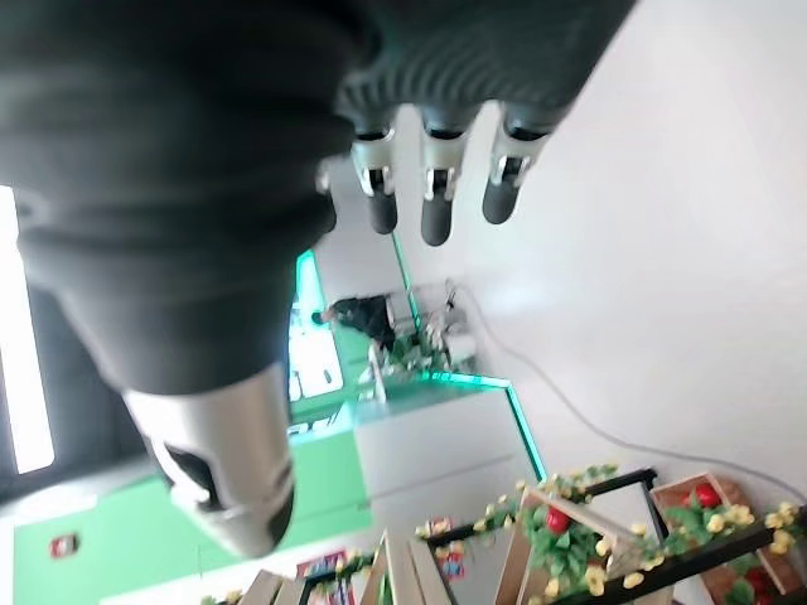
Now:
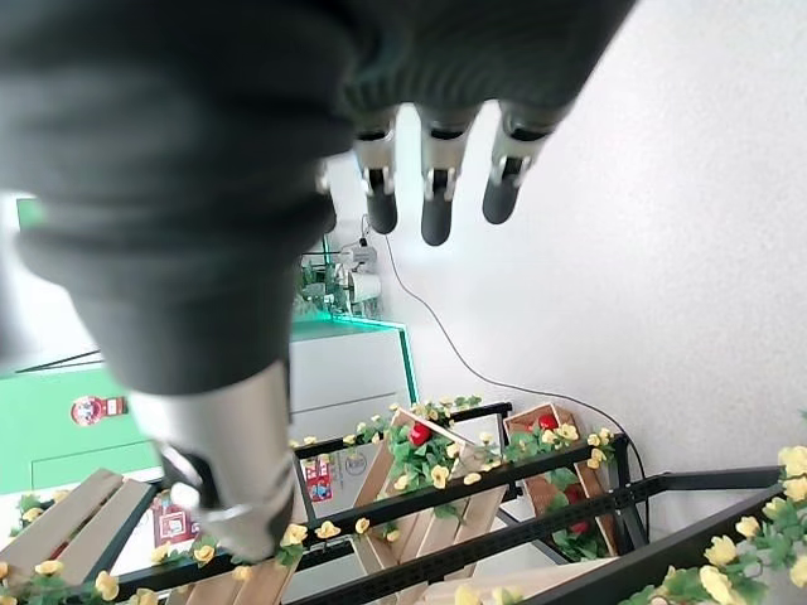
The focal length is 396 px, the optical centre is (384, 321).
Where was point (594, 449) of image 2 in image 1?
[777, 531]
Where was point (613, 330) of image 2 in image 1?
[768, 385]
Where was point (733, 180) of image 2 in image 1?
out of view
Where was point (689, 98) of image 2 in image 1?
[796, 136]
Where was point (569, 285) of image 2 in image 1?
[699, 336]
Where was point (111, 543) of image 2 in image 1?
out of view
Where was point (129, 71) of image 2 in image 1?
on the gripper
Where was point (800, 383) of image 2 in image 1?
out of view
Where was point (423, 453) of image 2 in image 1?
[566, 544]
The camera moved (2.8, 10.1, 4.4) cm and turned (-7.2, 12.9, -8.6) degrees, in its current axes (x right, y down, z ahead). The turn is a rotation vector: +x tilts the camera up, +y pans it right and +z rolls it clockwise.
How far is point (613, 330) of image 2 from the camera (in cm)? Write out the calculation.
Match in image 1: (768, 385)
Lens distortion: small
Without the rotation = (768, 385) rotated by (7.2, -12.9, 8.6) degrees = (612, 369)
Disparity in y = 369 − 330 = 39 px
Pixels from centre = 369 − 321 = 48 px
Depth = (focal length × move down − pixels from centre × move ahead) ÷ disparity = (396 × 10.1 − 48 × 4.4) ÷ 39 = (3999.6 − 211.2) ÷ 39 = 3788.4 ÷ 39 = 97.1 cm
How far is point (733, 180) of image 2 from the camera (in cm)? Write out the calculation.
Match in image 1: out of view, so can't triangulate
Estimated depth ≈ 69.1 cm
